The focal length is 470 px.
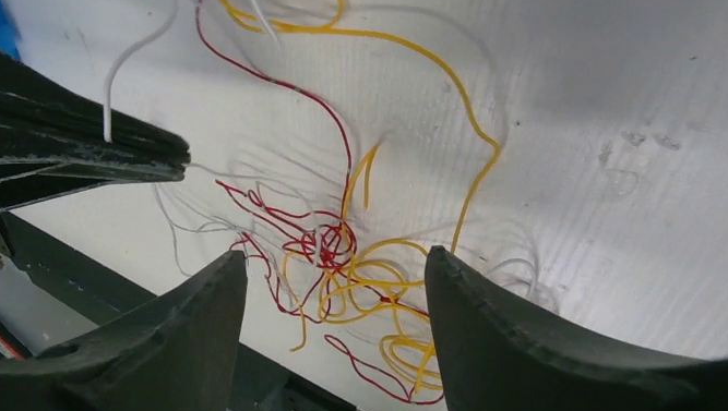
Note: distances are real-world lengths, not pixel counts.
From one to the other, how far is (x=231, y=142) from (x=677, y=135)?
20.8 centimetres

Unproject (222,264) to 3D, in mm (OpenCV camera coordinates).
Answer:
(-38, 16, 124)

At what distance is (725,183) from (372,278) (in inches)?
6.48

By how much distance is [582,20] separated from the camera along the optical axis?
0.155 m

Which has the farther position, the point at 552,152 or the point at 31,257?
the point at 31,257

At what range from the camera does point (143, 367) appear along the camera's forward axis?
70 mm

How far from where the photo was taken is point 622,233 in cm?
18.7

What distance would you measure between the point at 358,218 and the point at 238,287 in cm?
11.9

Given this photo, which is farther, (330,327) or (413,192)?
(330,327)

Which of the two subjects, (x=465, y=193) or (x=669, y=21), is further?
(x=465, y=193)

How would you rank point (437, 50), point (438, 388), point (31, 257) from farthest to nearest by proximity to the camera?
point (31, 257), point (438, 388), point (437, 50)

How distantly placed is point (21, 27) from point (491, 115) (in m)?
0.317

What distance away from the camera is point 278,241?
29.2cm

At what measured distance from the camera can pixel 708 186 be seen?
165 millimetres

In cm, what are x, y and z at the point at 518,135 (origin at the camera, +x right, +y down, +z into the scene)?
(6.0, -2.7, 18.6)

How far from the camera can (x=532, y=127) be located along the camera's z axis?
182 mm

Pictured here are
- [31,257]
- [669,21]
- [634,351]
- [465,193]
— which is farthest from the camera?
[31,257]

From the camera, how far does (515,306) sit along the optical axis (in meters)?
0.097

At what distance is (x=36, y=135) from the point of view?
0.131 metres

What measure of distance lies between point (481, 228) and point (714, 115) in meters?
0.094

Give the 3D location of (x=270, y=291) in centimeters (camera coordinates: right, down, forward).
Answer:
(-6.6, 6.0, 32.7)

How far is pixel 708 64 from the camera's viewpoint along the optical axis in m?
0.147

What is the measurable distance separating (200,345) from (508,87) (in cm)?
14.0
